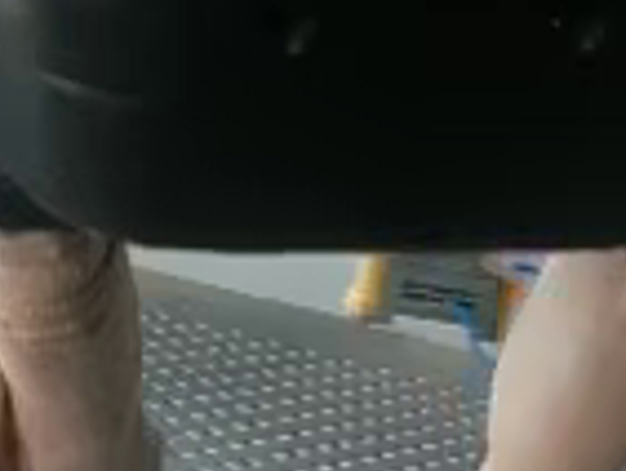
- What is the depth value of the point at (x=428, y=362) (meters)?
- 0.737 meters.
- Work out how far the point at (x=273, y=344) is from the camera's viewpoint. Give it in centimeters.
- 70.9 centimeters.
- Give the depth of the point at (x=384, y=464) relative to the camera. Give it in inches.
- 23.8 inches.
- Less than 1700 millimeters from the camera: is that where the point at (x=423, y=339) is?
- Yes.
